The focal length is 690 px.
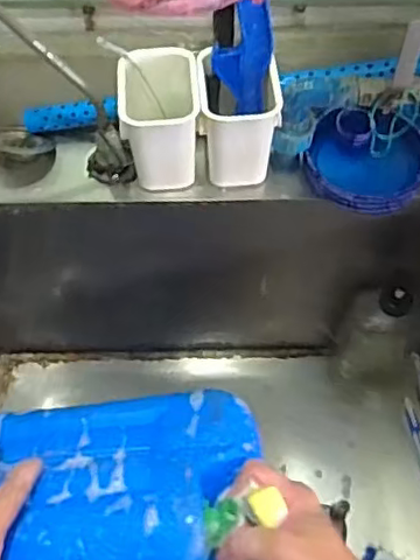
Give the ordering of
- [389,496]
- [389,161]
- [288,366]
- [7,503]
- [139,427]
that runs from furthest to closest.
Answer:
[288,366] > [389,496] > [389,161] > [139,427] > [7,503]

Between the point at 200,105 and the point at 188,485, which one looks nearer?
the point at 188,485

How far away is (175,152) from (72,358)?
0.510 metres

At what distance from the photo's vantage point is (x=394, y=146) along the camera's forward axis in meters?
0.705

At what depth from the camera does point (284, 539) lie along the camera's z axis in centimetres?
49.3

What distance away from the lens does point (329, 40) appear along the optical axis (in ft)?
2.288

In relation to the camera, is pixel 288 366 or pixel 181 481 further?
pixel 288 366

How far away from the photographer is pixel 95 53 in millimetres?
707

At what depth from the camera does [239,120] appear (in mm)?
606

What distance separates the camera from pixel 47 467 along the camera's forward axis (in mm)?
555

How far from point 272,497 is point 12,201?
0.396 m

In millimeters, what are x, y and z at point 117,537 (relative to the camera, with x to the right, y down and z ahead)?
(-66, 181, 505)

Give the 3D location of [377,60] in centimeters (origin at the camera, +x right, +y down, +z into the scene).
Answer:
(17.3, -22.7, 70.0)

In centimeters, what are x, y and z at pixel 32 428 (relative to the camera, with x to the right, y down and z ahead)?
(-15.3, 12.7, 60.4)

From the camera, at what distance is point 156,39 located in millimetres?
713

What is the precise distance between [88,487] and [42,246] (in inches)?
26.30

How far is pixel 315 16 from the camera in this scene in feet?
2.376

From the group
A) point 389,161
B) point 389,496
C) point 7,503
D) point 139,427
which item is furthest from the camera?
point 389,496

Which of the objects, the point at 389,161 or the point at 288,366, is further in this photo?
the point at 288,366

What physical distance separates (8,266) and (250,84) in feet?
2.129

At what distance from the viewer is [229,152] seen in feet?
2.096

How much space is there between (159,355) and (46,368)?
17.0 centimetres

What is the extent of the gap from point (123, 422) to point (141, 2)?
41.5cm
